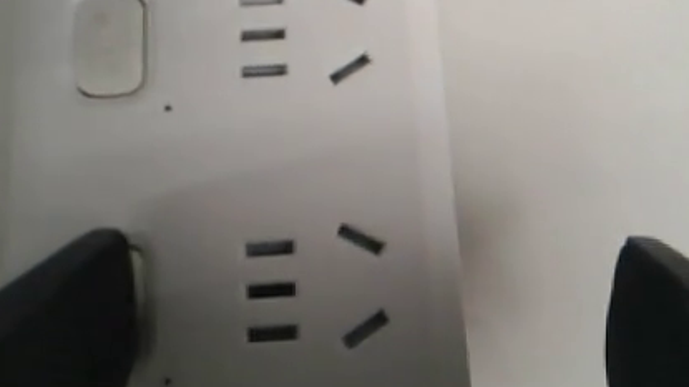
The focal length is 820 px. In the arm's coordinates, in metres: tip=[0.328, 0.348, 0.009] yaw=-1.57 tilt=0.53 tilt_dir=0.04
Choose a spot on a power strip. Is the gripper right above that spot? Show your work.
Power strip: pixel (228, 100)
Spot straight below the gripper: (372, 336)
Offset right in the picture ≈ -0.022 m
Offset up in the picture ≈ 0.034 m
Picture right, in the arm's axes = (cos(yaw), sin(yaw)) = (cos(-1.57), sin(-1.57)) = (0.001, -1.000)
Picture up, in the arm's axes = (-sin(yaw), cos(yaw)) = (1.000, 0.001)
Move = offset right * picture right + offset up * picture up = -0.022 * (0.001, -1.000) + 0.034 * (1.000, 0.001) = (0.034, 0.022) m
Goal = tip + move = (0.328, 0.348) + (0.034, 0.022) = (0.362, 0.370) m
Distance to move = sqrt(0.034^2 + 0.022^2) = 0.040 m
Lined up (within 0.02 m)? 0.040 >= 0.02, so no
